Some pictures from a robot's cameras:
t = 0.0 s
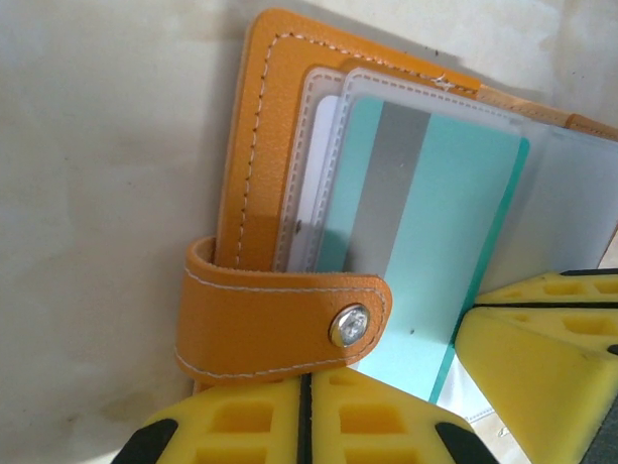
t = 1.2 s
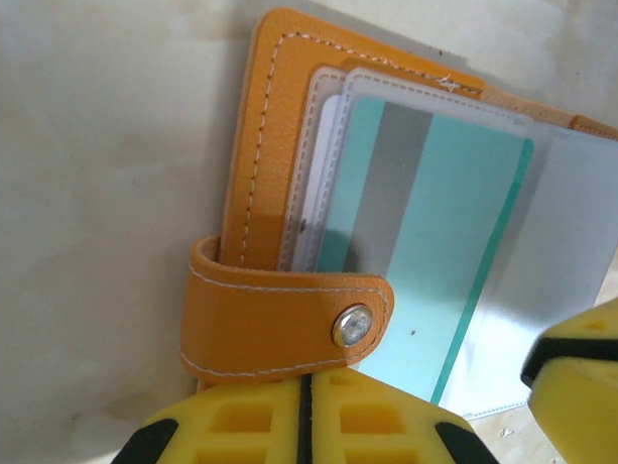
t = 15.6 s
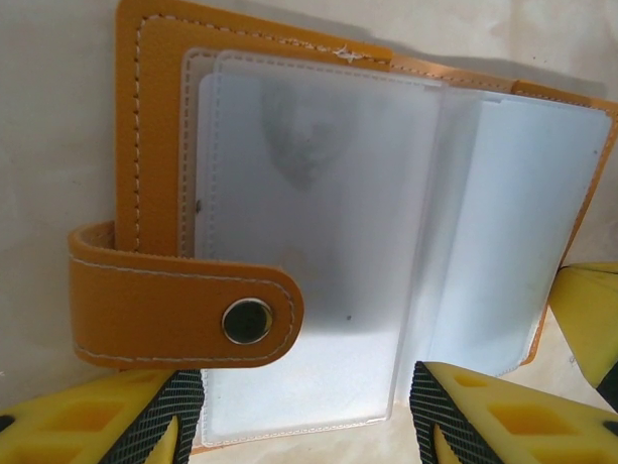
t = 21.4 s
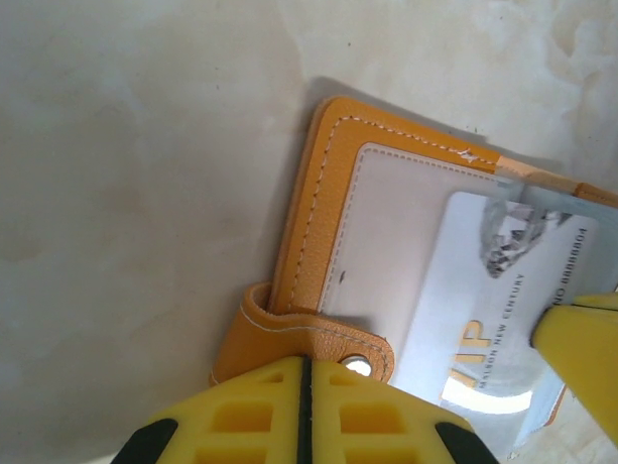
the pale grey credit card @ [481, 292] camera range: 117 mm
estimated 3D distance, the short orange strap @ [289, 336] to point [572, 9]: 116 mm
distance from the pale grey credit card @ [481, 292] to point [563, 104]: 63 mm
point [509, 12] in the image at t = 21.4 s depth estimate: 98 mm
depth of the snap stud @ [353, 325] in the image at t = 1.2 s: 77 mm
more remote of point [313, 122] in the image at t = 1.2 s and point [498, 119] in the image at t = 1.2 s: point [498, 119] in the image at t = 1.2 s
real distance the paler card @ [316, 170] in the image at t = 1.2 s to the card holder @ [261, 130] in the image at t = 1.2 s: 13 mm
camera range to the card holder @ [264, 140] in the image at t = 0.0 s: 71 mm
